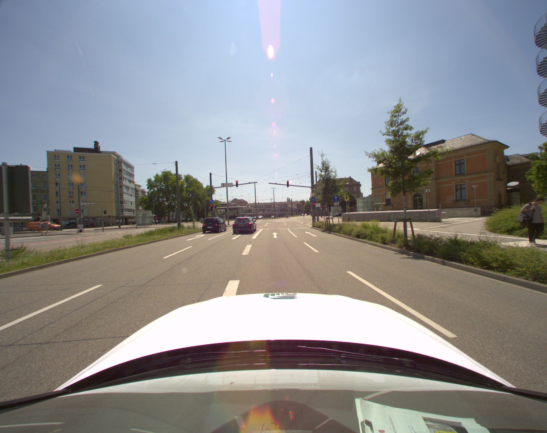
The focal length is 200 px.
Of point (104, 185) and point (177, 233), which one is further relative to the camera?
point (104, 185)

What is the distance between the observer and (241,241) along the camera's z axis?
1230 centimetres

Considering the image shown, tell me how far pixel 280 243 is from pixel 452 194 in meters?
38.1

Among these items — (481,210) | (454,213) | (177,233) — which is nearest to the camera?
(177,233)

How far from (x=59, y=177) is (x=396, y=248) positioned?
88.9m

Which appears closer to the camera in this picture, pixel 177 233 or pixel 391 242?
pixel 391 242

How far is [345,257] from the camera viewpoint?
742cm

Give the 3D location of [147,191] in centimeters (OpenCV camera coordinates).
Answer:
(-4726, -851, 7455)

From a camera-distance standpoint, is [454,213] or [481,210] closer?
[454,213]

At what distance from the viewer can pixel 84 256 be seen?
779 centimetres

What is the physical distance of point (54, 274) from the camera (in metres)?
5.59

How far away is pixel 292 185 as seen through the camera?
2837 cm

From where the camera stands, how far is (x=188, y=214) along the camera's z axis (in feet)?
244

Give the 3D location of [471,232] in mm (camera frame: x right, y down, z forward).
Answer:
(11162, 968, 11769)

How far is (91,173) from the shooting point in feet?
209

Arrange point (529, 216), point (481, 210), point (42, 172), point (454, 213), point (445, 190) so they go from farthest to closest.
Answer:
point (42, 172) → point (445, 190) → point (481, 210) → point (454, 213) → point (529, 216)

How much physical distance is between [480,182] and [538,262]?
3832 cm

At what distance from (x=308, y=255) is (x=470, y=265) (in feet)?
15.3

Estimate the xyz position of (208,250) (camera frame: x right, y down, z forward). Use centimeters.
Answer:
(-317, 158, 949)

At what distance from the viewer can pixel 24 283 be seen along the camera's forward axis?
16.0 ft

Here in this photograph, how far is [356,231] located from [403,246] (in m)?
4.06

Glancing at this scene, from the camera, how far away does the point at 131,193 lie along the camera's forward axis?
258 ft

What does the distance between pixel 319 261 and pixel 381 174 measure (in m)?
5.51
